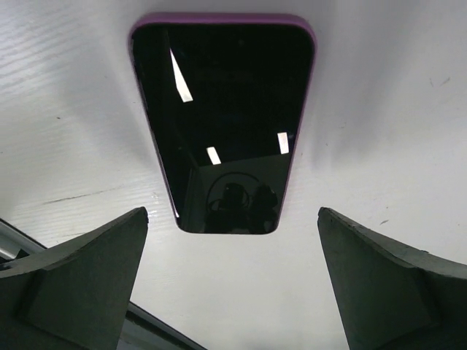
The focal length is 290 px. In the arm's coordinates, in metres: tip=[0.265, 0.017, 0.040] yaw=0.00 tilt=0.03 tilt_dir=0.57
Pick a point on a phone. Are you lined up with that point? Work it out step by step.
Phone: at (224, 78)
Where the gripper would land: (231, 181)
Offset right in the image ~ -0.002 m
Offset up in the image ~ 0.064 m
Image right, in the arm's axes = (cos(yaw), sin(yaw)) = (cos(0.00), sin(0.00)) = (1.000, 0.000)
Image up, in the arm's axes = (-sin(yaw), cos(yaw)) = (0.000, 1.000)
Move = offset right * image right + offset up * image up = -0.002 * (1.000, 0.000) + 0.064 * (0.000, 1.000) = (-0.002, 0.064) m
Target = tip + move = (0.265, 0.017) + (-0.002, 0.064) = (0.263, 0.081) m
Distance to move = sqrt((-0.002)**2 + 0.064**2) = 0.064 m
Lined up (within 0.02 m)? 0.064 >= 0.02, so no
